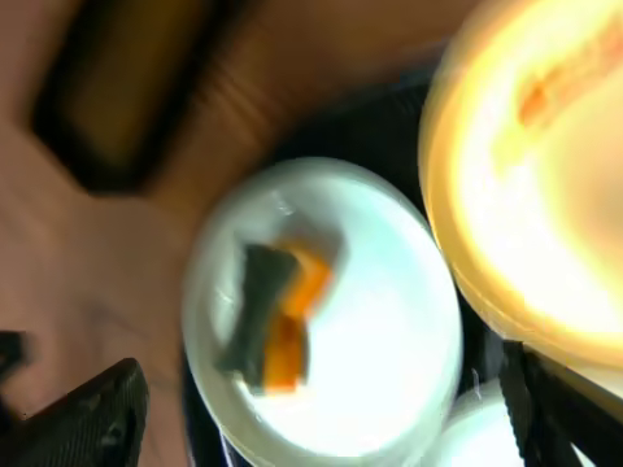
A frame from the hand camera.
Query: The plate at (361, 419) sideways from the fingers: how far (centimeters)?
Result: The left-right offset of the plate at (361, 419) with respect to the end effector is 2.8 cm to the right.
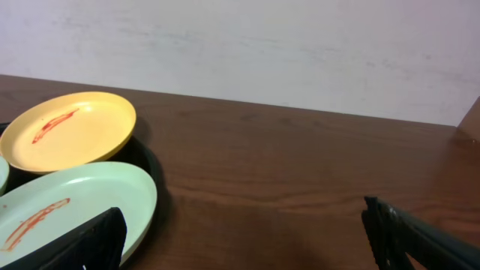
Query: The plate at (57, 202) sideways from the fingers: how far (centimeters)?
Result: The left-right offset of the plate at (57, 202) with respect to the end effector is 21.1 cm to the left.
